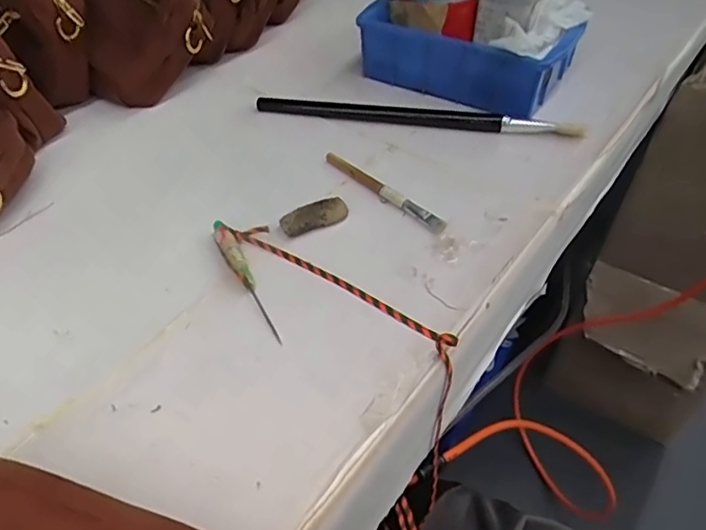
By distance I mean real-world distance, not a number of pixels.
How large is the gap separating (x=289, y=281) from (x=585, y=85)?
1.282ft

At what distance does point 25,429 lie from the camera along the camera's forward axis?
32.5cm

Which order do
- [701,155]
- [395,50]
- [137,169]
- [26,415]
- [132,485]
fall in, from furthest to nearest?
[701,155] → [395,50] → [137,169] → [26,415] → [132,485]

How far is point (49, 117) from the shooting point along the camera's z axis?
521 millimetres

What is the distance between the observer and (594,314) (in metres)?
0.96

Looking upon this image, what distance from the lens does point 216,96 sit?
594 mm

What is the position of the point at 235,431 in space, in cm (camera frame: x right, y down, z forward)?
(-6.7, 9.5, 32.9)

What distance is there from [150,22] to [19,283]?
27.5cm

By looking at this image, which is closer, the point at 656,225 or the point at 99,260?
the point at 99,260

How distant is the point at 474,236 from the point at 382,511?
20.0cm

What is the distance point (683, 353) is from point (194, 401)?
0.85 metres

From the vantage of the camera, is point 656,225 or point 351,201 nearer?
point 351,201

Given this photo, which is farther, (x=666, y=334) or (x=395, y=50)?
(x=666, y=334)

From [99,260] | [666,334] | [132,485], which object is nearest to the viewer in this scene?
[132,485]

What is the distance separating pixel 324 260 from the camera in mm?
413

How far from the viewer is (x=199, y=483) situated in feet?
1.00

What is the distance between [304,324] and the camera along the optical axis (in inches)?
14.94

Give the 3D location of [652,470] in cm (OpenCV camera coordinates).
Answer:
(58.0, 39.8, 112.1)

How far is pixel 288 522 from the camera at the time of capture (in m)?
0.29

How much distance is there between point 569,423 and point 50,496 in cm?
115.3

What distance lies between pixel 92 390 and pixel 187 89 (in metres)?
0.36

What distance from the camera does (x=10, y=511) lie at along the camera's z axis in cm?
23.9

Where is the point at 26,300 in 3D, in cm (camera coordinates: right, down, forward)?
(-22.3, 2.4, 39.7)
